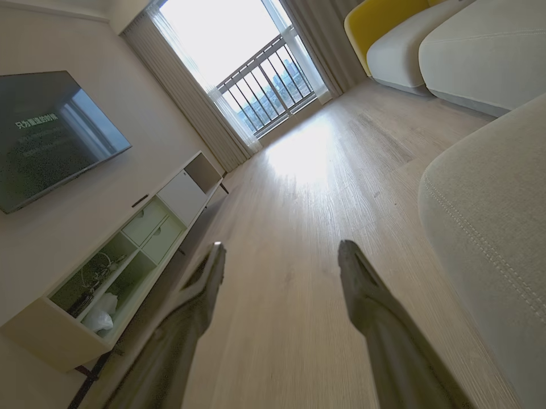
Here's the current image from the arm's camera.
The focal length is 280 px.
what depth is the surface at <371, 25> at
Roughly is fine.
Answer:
About 239 centimeters.
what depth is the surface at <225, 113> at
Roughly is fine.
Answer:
About 361 centimeters.
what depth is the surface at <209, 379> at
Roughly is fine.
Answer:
About 92 centimeters.
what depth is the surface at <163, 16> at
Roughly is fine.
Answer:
About 342 centimeters.
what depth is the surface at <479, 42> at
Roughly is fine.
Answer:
About 85 centimeters.
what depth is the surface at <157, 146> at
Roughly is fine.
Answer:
About 284 centimeters.
